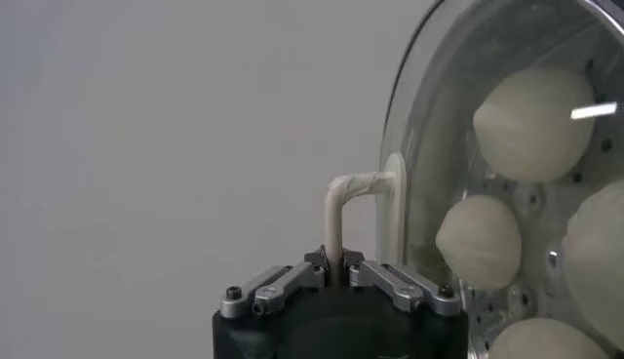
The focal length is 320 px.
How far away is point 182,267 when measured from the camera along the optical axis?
0.505 metres

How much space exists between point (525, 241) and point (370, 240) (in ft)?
0.983

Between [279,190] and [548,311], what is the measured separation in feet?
1.236

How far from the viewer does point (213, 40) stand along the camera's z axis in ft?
1.743

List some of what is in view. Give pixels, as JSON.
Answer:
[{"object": "clear lid", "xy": [429, 117]}]

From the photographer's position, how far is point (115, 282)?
1.627 feet

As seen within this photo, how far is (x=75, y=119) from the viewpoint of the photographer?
1.664 ft

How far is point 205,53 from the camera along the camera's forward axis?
20.81 inches

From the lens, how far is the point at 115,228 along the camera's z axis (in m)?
0.501

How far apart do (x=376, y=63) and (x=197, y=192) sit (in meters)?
0.362

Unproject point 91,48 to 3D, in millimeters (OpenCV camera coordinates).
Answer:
(-363, -216, 517)

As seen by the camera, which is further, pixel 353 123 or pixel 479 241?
pixel 353 123

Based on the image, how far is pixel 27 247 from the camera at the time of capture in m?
0.490

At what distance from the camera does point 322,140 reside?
0.525 m

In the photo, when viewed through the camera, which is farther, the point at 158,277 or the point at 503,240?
the point at 158,277

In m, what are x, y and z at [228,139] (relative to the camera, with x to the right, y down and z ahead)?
(-0.138, -0.066, 0.520)

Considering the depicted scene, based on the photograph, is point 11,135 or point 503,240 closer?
point 503,240

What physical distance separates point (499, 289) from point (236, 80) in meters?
0.463
